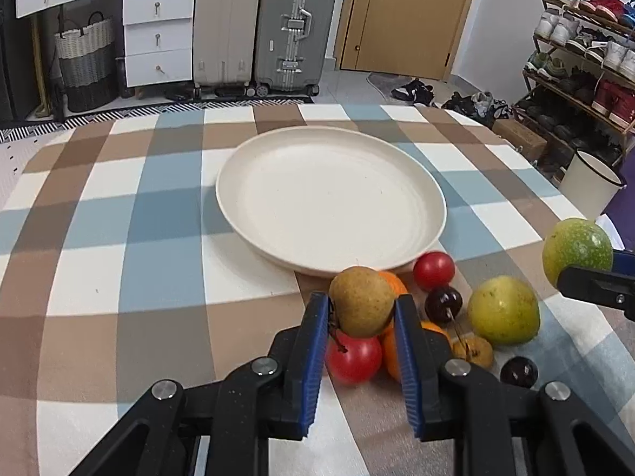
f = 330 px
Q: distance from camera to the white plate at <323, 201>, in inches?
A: about 11.8 inches
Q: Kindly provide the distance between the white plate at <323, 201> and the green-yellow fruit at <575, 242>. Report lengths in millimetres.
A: about 210 millimetres
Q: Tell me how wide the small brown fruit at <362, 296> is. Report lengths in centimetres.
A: about 2.3 centimetres
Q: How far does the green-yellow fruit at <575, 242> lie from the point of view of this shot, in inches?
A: about 6.4 inches
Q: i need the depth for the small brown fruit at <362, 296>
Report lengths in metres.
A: about 0.117 metres
